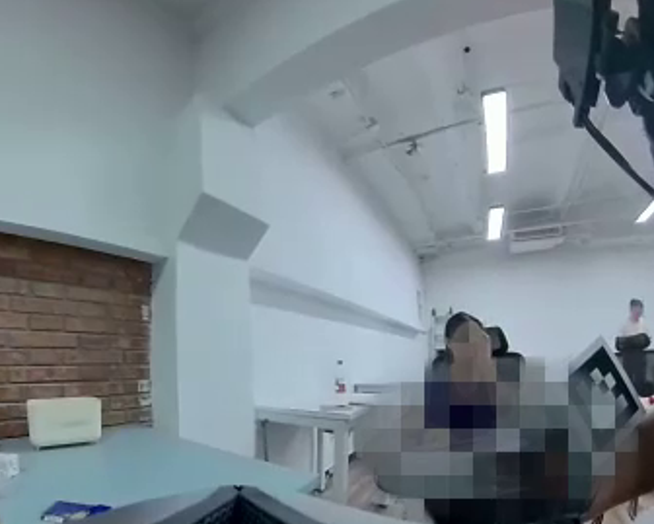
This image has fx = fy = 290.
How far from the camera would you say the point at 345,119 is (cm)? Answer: Close to 276.4 centimeters.
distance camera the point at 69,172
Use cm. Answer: 74.5 centimeters.
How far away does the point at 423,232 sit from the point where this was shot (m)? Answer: The depth is 5.216 meters.
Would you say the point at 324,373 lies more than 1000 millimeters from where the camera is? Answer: yes
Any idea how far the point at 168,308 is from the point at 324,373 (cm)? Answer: Estimated: 149.3 centimeters.
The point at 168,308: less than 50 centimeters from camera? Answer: no
